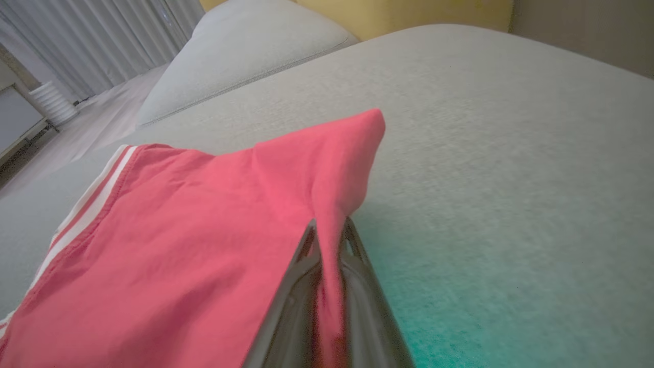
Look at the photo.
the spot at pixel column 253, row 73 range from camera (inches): 20.5
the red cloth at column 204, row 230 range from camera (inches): 5.0
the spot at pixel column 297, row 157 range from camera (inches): 4.7
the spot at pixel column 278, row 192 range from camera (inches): 5.3
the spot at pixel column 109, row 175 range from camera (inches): 7.4
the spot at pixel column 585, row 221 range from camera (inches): 4.6
